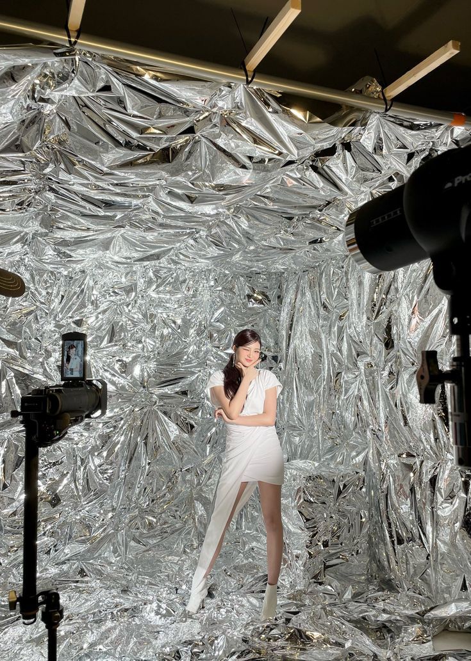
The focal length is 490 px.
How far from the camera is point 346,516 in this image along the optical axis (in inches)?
101

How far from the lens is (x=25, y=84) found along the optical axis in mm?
1289

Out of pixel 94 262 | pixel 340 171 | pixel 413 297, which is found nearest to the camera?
pixel 340 171

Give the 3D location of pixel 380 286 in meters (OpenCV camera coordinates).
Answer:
(0.70, -0.21, 2.35)

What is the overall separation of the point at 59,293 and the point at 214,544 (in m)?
1.74

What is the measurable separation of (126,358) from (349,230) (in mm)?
2431

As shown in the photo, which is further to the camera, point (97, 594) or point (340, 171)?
point (97, 594)

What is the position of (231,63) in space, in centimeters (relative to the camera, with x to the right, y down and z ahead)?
(-1, -87, 159)

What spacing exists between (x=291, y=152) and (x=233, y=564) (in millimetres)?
2255

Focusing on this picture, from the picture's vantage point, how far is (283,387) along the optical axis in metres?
3.15

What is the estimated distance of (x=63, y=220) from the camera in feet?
7.09

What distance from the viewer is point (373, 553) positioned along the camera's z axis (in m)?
2.48

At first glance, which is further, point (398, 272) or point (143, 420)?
point (143, 420)

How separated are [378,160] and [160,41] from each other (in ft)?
2.74

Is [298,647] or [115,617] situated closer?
[298,647]

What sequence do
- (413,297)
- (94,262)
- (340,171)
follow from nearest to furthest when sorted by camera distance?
(340,171)
(413,297)
(94,262)

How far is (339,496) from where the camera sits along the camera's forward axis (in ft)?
8.43

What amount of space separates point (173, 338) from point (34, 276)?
92 cm

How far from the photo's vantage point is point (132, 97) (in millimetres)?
1361

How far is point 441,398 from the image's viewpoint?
6.64 ft

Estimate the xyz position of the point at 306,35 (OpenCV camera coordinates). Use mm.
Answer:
(213, -883, 1460)

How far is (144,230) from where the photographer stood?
2307 millimetres

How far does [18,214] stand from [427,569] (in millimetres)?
2327
